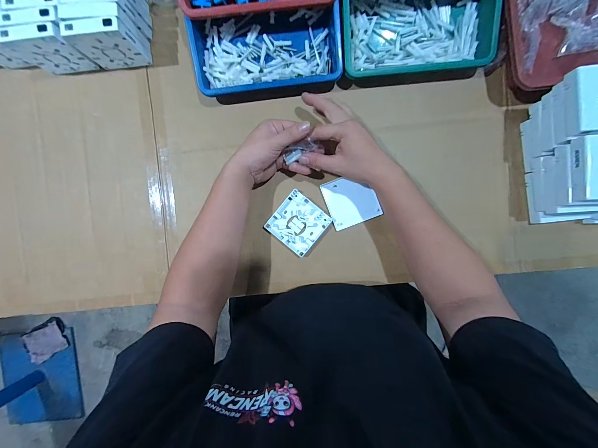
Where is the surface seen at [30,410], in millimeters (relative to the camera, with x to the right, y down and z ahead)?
(-1289, 896, 1208)

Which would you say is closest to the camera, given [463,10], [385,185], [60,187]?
[385,185]

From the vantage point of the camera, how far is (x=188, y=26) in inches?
15.38

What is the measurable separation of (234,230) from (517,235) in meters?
0.477

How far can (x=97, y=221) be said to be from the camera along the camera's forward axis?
0.462 metres

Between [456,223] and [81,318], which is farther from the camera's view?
[81,318]

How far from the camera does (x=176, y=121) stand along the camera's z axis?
1.491ft

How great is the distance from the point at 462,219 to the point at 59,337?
1715 mm

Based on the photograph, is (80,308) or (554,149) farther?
(80,308)

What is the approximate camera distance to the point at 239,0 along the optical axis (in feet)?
1.272

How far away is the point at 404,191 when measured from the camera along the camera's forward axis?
34.7 centimetres

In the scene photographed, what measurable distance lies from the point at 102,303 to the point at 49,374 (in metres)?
1.272

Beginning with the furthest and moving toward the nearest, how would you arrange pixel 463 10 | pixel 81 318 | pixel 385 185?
pixel 81 318 > pixel 463 10 > pixel 385 185

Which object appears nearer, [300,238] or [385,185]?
[385,185]

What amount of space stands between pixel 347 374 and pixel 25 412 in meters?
1.796

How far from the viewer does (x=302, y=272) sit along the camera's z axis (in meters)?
0.444

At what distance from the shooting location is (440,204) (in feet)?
1.458

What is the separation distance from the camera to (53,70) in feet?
1.458

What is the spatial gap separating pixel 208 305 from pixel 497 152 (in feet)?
1.747

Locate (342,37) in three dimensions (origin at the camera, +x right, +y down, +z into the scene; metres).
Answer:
(0.069, -0.295, 0.396)

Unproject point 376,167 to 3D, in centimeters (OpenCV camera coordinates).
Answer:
(10.9, -7.9, 35.2)

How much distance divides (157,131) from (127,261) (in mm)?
243

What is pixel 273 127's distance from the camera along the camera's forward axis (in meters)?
0.391
